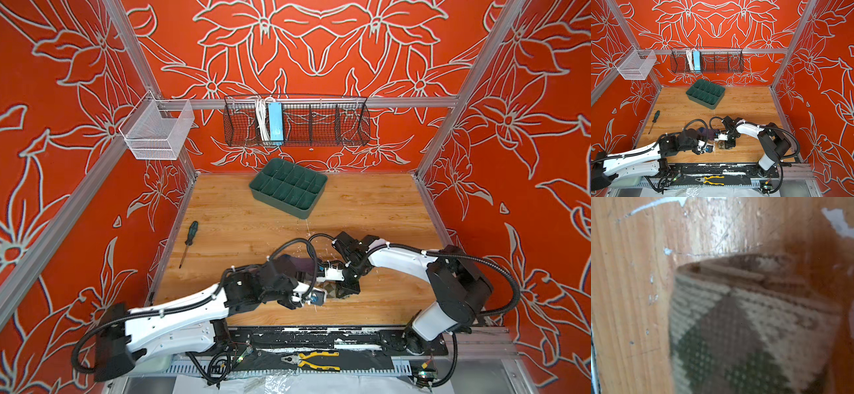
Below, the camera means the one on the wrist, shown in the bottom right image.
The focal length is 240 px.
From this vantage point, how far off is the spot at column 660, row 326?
~12.5 centimeters
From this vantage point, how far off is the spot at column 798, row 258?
~9.1 centimeters
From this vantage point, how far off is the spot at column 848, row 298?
~8.7 centimeters
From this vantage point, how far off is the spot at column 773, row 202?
~8.9 centimeters
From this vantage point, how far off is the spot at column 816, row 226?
~8.5 centimeters
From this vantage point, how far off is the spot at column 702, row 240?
~10.5 centimeters
